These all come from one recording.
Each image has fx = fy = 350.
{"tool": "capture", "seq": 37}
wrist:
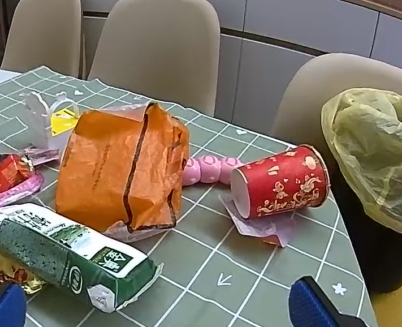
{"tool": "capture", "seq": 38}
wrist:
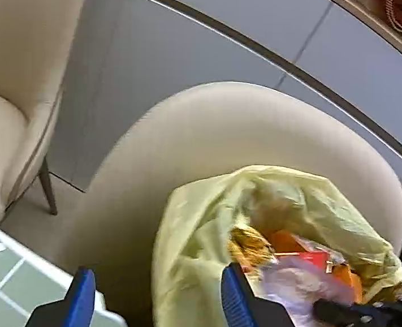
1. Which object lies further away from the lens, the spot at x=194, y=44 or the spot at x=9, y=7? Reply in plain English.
Of the two, the spot at x=194, y=44 and the spot at x=9, y=7, the farther is the spot at x=194, y=44.
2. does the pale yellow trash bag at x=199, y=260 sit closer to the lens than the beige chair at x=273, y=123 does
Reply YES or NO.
YES
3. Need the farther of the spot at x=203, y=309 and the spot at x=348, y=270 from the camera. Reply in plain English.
Of the pair the spot at x=203, y=309 and the spot at x=348, y=270, the one farther out is the spot at x=348, y=270.
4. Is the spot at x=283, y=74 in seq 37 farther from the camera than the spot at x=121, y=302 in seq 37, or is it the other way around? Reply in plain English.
From the camera's viewpoint, the farther of the spot at x=283, y=74 in seq 37 and the spot at x=121, y=302 in seq 37 is the spot at x=283, y=74 in seq 37.
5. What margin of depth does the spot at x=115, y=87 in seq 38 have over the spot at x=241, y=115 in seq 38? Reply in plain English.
Taking the spot at x=241, y=115 in seq 38 as the reference, the spot at x=115, y=87 in seq 38 is farther away by 0.60 meters.
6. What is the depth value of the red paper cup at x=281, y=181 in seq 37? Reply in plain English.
The depth of the red paper cup at x=281, y=181 in seq 37 is 0.32 meters.
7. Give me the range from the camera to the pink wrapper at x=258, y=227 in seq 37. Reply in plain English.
Relative to the camera, the pink wrapper at x=258, y=227 in seq 37 sits at a depth of 0.33 meters.
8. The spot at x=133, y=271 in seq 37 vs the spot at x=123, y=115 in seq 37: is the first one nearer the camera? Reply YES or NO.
YES
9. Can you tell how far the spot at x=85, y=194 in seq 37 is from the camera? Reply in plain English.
The camera's distance to the spot at x=85, y=194 in seq 37 comes out to 0.30 meters.
